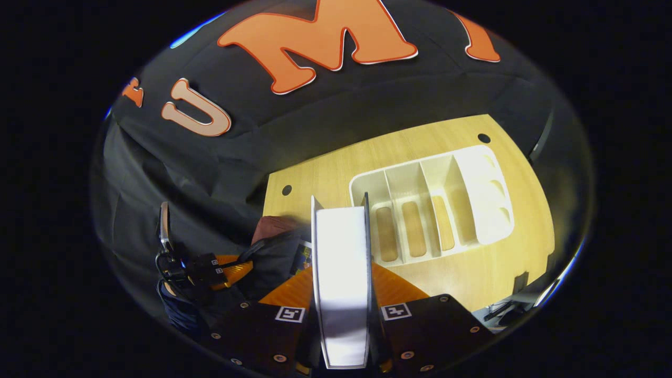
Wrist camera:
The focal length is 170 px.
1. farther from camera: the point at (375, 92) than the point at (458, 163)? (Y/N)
Y
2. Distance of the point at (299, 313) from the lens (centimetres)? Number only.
6.2
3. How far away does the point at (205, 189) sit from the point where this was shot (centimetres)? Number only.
57.9
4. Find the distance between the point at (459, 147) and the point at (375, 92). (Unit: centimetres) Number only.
36.7
